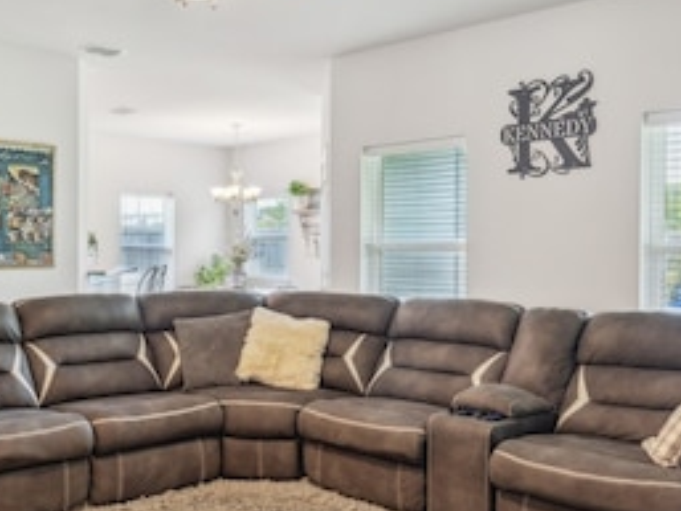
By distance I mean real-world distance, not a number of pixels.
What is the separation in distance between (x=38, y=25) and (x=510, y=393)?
3.61 meters

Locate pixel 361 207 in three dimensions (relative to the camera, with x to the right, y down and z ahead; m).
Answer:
(0.13, -0.35, 6.11)

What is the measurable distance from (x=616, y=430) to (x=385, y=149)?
277 centimetres

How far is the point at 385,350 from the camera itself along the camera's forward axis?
487cm

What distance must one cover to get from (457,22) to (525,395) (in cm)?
256

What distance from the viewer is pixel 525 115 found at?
5280 mm

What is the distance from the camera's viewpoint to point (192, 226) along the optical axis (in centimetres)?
1096

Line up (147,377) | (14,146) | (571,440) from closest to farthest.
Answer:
(571,440) < (147,377) < (14,146)

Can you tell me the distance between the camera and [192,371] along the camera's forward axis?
480 centimetres

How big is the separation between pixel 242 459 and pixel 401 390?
93 cm

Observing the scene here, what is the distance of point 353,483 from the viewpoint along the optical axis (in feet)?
13.7

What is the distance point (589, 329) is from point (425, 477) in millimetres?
1069

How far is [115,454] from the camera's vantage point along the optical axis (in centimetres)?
392

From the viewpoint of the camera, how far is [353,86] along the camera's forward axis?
618 cm

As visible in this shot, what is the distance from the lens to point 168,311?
4981mm

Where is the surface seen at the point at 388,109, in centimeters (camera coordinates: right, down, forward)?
(31, -103, 597)

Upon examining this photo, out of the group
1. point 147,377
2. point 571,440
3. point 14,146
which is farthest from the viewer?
point 14,146

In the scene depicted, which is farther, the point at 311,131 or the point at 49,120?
the point at 311,131

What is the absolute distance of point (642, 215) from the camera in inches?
191

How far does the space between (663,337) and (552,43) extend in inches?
80.0

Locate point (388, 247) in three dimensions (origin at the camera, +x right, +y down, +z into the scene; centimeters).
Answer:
(31, -6, 610)

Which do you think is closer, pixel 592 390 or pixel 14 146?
pixel 592 390

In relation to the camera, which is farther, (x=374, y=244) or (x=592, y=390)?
(x=374, y=244)
